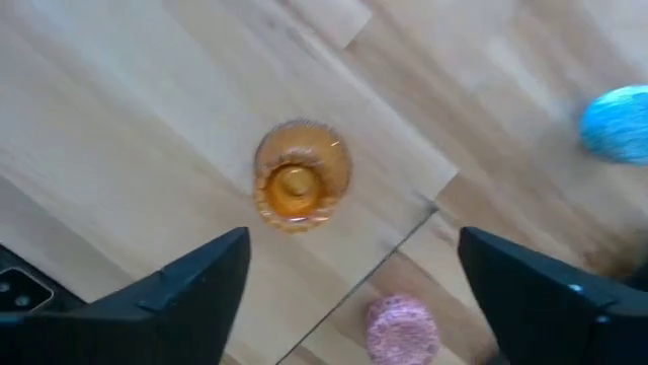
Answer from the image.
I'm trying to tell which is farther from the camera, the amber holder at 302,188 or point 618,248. Point 618,248.
